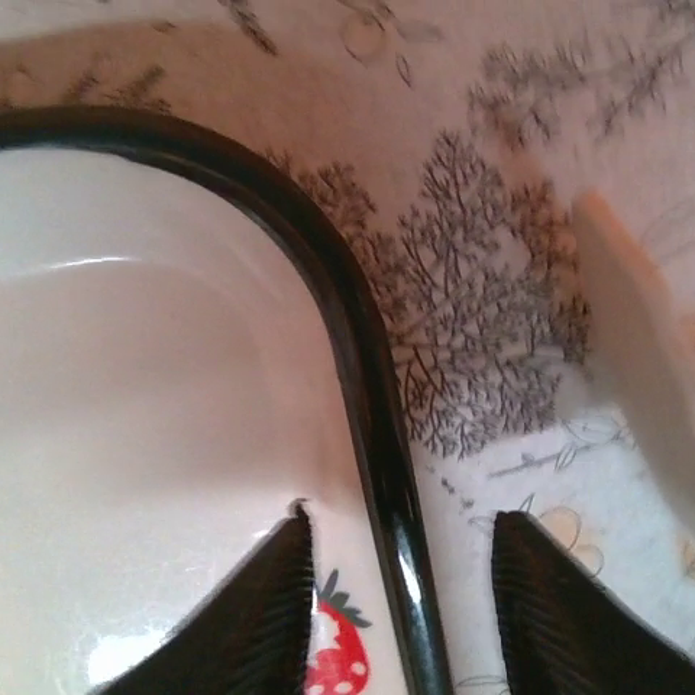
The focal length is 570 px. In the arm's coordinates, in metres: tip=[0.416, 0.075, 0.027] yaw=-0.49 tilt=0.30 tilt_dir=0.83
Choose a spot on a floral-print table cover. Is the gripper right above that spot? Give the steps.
Floral-print table cover: at (443, 126)
Going straight down, the gripper lands at: (401, 523)
Error right in the image ≈ 0.009 m
Error up in the image ≈ 0.070 m
Image right, in the arm's axes = (cos(yaw), sin(yaw)) = (cos(-0.49), sin(-0.49)) = (0.882, -0.471)
Image up, in the arm's axes = (-sin(yaw), cos(yaw)) = (0.471, 0.882)
Move = error right · image right + error up · image up = 0.009 · (0.882, -0.471) + 0.070 · (0.471, 0.882) = (0.041, 0.058) m
Target = tip + move = (0.416, 0.075) + (0.041, 0.058) = (0.457, 0.133) m
Distance to move = √(0.041² + 0.058²) = 0.071 m
Lined up (within 0.02 m)? 0.071 ≥ 0.02, so no
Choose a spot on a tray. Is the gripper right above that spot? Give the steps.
Tray: at (161, 369)
Going straight down, the gripper lands at: (401, 523)
Error right in the image ≈ -0.042 m
Error up in the image ≈ 0.028 m
Image right, in the arm's axes = (cos(yaw), sin(yaw)) = (cos(-0.49), sin(-0.49)) = (0.882, -0.471)
Image up, in the arm's axes = (-sin(yaw), cos(yaw)) = (0.471, 0.882)
Move = error right · image right + error up · image up = -0.042 · (0.882, -0.471) + 0.028 · (0.471, 0.882) = (-0.024, 0.044) m
Target = tip + move = (0.416, 0.075) + (-0.024, 0.044) = (0.392, 0.119) m
Distance to move = √((-0.024)² + 0.044²) = 0.050 m
Lined up (within 0.02 m)? 0.050 ≥ 0.02, so no
